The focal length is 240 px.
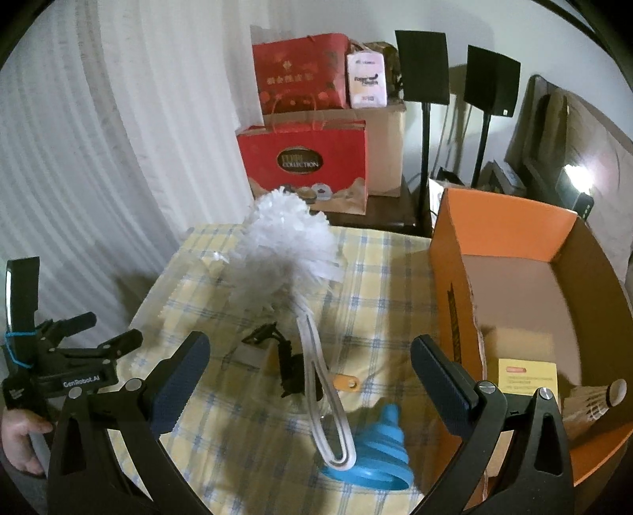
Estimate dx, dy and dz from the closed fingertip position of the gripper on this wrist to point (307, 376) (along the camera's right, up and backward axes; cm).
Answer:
(-0.3, -4.3, -2.9)

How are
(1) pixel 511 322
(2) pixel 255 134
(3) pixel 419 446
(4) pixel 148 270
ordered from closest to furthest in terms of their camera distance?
1. (3) pixel 419 446
2. (1) pixel 511 322
3. (4) pixel 148 270
4. (2) pixel 255 134

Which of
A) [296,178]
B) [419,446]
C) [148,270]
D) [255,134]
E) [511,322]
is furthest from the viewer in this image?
[296,178]

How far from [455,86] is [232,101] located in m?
0.777

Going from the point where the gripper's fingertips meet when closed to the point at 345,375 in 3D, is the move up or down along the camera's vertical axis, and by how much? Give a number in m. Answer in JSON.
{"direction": "down", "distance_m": 0.064}

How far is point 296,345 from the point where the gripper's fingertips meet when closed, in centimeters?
8.4

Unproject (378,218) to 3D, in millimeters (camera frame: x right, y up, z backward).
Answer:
(178, 116, -614)

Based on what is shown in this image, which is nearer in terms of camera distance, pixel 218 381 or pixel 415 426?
pixel 415 426

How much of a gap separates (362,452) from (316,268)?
0.146m

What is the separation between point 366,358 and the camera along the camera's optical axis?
0.208 meters

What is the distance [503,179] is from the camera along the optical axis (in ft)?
2.059

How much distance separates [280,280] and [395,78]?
2.376 feet

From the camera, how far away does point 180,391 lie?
6.9 cm

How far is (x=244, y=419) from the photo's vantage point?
0.179 metres

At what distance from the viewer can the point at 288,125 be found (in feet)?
1.749

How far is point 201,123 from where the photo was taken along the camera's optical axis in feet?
1.218

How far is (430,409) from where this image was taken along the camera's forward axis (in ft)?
0.540

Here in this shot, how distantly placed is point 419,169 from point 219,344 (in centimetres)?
95.8

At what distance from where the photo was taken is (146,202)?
342mm

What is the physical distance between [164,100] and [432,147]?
36.82 inches

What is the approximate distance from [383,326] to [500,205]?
0.195 meters

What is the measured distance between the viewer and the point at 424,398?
0.172 metres

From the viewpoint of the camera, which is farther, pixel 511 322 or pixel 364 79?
pixel 364 79

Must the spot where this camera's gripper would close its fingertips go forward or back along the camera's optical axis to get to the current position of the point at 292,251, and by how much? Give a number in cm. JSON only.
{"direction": "forward", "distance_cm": 7.5}

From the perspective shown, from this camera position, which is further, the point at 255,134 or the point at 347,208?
the point at 347,208

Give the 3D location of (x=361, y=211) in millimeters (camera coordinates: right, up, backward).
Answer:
(134, 133, -620)

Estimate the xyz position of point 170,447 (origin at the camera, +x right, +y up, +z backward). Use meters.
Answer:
(-0.137, -0.180, -0.157)
